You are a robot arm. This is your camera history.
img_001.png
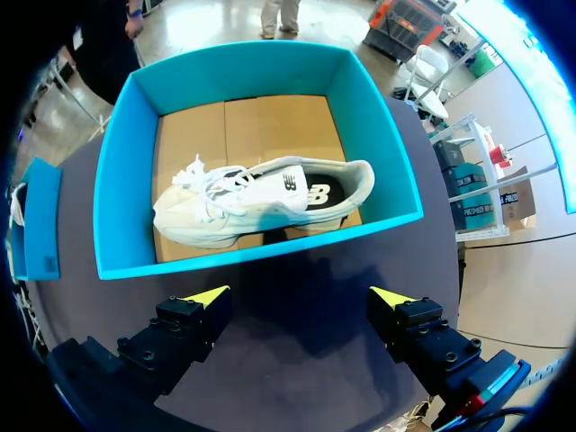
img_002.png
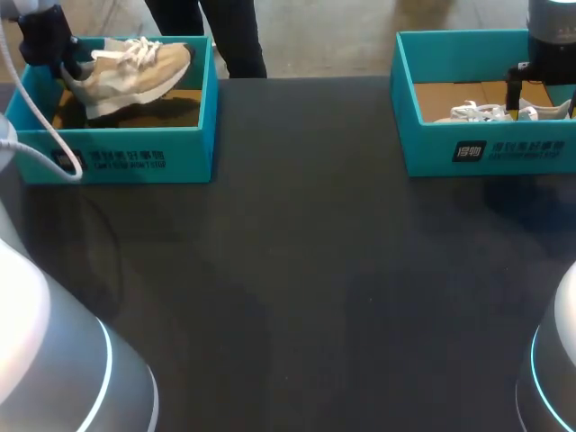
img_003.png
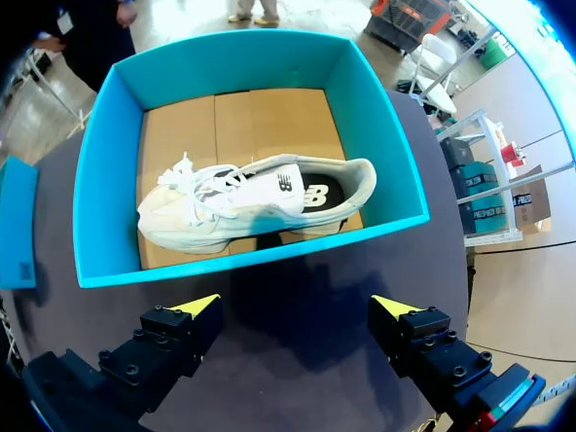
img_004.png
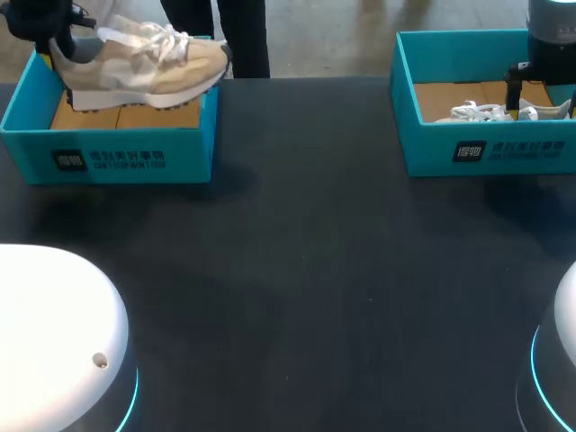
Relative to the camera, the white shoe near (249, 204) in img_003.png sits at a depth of 191 mm.
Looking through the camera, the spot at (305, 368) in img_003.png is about 261 mm away.
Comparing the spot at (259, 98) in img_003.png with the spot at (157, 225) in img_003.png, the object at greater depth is the spot at (259, 98) in img_003.png.
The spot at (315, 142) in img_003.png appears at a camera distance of 327 mm.
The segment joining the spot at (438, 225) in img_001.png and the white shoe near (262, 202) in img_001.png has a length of 427 mm.
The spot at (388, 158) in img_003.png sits 231 mm from the camera.
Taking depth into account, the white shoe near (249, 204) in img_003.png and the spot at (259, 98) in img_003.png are 242 mm apart.
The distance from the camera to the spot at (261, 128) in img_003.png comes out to 314 mm.
